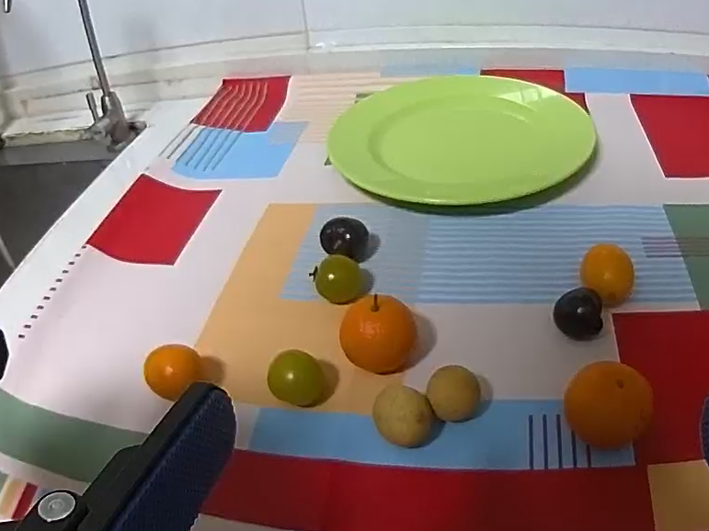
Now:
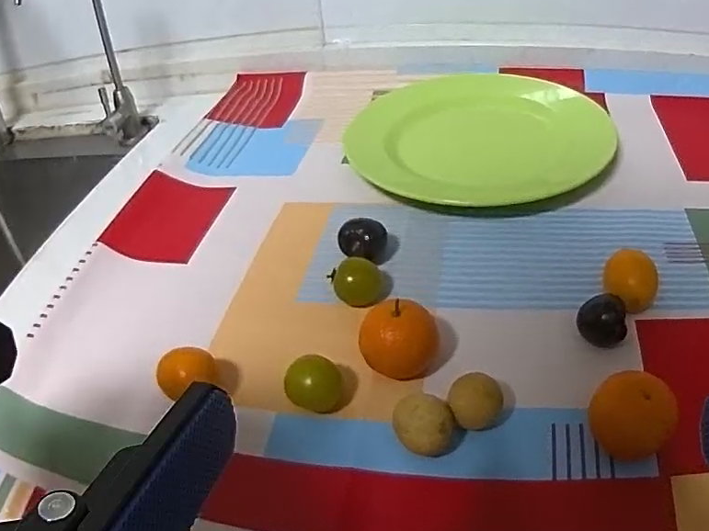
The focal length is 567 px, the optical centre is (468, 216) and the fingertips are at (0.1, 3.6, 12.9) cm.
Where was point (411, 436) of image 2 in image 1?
[390, 427]
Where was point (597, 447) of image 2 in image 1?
[573, 437]
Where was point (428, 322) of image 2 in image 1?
[407, 317]
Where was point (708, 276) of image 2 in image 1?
[685, 269]
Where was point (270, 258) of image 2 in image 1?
[255, 258]
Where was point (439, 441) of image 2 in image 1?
[417, 431]
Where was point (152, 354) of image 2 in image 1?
[139, 352]
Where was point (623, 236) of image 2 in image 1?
[602, 232]
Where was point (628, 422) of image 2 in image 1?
[604, 411]
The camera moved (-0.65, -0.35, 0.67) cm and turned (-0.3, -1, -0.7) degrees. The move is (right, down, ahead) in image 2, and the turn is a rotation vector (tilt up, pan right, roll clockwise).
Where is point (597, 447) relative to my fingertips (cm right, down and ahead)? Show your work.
In image 1: (573, 437)
Lens distortion: too large to triangulate
Estimated depth ≈ 23.9 cm
Right of the camera ≈ 5.9 cm
Down from the camera ≈ 10.5 cm
From the fingertips = (right, down, depth) − fingertips = (5.9, 10.5, 23.9) − (0.1, 3.6, 12.9) = (5.8, 6.9, 11.0) cm
Between the fingers? no
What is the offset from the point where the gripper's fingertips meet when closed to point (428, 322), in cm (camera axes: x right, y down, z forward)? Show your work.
In image 1: (407, 317)
Lens distortion: small
With the camera's turn undone = (407, 317) rotated by (0.3, 1, 0.7) degrees = (416, 313)
Parallax in x = 416 − 428 = -12 px
Pixels from centre = 416 − 468 = -52 px
Depth = (focal length × move right − pixels from centre × move ahead) ÷ parallax = (567 × (-0.65) − (-52) × 0.67) ÷ (-12) = (-368.55 − (-34.84)) ÷ (-12) = -333.71 ÷ (-12) = 27.8 cm
Right of the camera = (x − centre x) × depth ÷ focal length = (428 − 468) × 27.8 ÷ 567 = -2.0 cm
Down from the camera = (y − centre y) × depth ÷ focal length = (322 − 216) × 27.8 ÷ 567 = 5.2 cm
From the fingertips = (right, down, depth) − fingertips = (-2.0, 5.2, 27.8) − (0.1, 3.6, 12.9) = (-2.1, 1.6, 14.9) cm
Between the fingers? no
